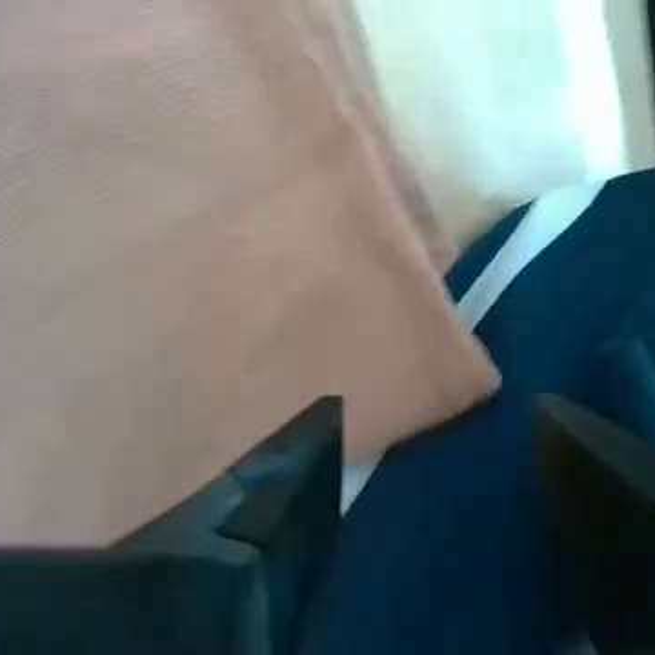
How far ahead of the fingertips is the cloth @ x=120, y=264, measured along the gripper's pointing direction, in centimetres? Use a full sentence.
The remaining forward travel before the fingers are even with the cloth @ x=120, y=264 is 5.2 centimetres.

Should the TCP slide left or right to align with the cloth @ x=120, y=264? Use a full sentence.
Horizontally, the cloth @ x=120, y=264 is offset from the gripper to the left.

